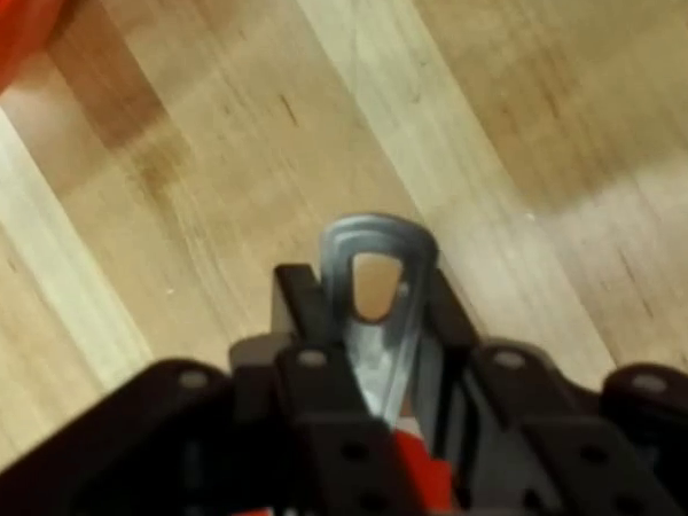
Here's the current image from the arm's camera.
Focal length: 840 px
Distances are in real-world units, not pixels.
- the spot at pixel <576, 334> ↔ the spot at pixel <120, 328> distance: 15 cm
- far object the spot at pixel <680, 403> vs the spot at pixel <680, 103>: the spot at pixel <680, 103>
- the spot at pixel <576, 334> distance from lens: 25 cm
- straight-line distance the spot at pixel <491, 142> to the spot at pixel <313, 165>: 5 cm
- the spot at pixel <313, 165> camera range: 25 cm
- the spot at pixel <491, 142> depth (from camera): 24 cm
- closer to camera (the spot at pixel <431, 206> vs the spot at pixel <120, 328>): the spot at pixel <431, 206>
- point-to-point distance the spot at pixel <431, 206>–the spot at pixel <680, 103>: 7 cm
